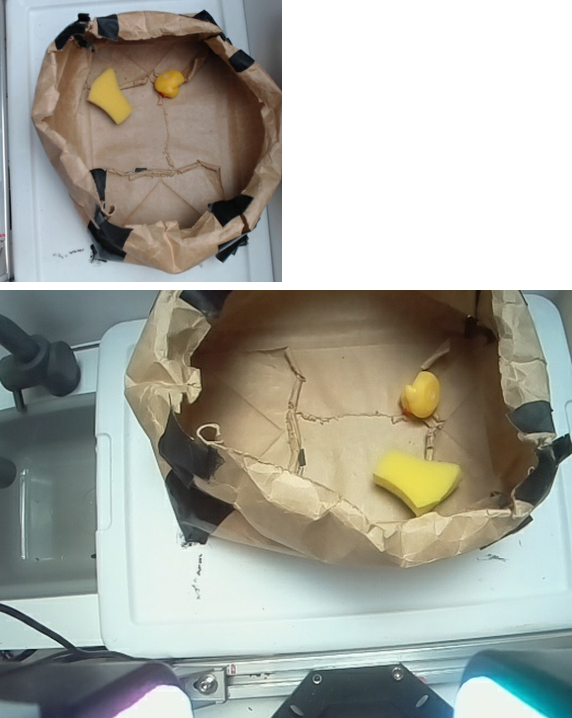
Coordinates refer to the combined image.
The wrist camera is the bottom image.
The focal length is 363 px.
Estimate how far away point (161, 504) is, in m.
0.314
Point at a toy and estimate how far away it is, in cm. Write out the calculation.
Pixel: (419, 395)
Endpoints: (401, 395), (440, 395)
Size in the image = 440 − 401 = 39 px
True size ≈ 3.1 cm
Depth = focal length × true size ÷ size in the image = 363 × 3.1 ÷ 39 = 28.9 cm
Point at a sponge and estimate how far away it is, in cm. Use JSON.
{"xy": [417, 480], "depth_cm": 28.4}
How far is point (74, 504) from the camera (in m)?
0.332
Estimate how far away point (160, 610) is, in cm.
30.6
